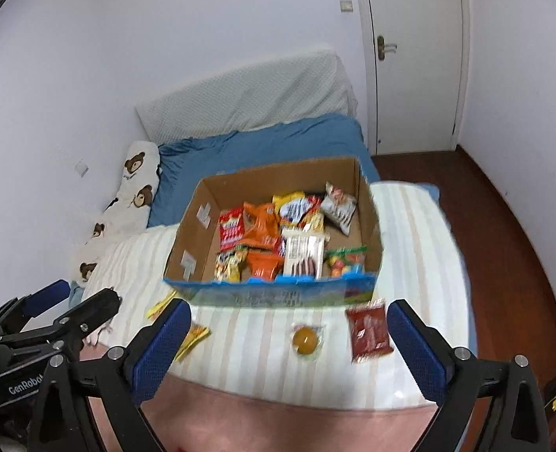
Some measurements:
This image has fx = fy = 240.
<question>Work out how far the dark red packet at (368, 330) is from the camera's viewpoint. In cm, please. Answer in a sentence.</question>
<answer>From where the picture was taken, the dark red packet at (368, 330) is about 34.5 cm away.</answer>
<question>In this picture, how far from the camera is the point at (446, 313)? In cm, please. Answer in a sentence.</question>
<answer>Relative to the camera, the point at (446, 313) sits at a depth of 32.6 cm.</answer>
<question>How far back from the point at (356, 394) is the point at (188, 167) along the optical axis? In cm, please. Answer in a sentence.</question>
<answer>Along the viewing axis, the point at (188, 167) lies beyond the point at (356, 394) by 109.1 cm.</answer>
<question>Taking depth into account, what's the distance between the point at (460, 204) and the dark red packet at (368, 330)? In cm, please. Answer in a sentence.</question>
<answer>The vector from the point at (460, 204) to the dark red packet at (368, 330) has a length of 171.5 cm.</answer>
